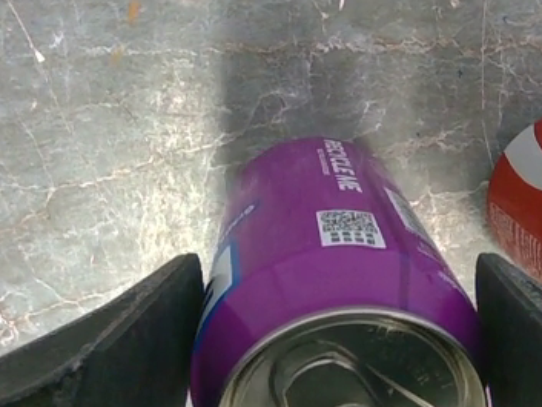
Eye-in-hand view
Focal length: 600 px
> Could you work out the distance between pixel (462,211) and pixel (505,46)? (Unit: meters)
0.062
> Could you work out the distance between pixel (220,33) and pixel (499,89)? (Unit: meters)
0.101
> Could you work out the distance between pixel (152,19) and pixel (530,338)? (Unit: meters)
0.160
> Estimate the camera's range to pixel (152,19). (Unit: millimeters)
206
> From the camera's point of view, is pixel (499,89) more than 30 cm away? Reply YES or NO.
NO
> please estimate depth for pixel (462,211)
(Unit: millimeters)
221
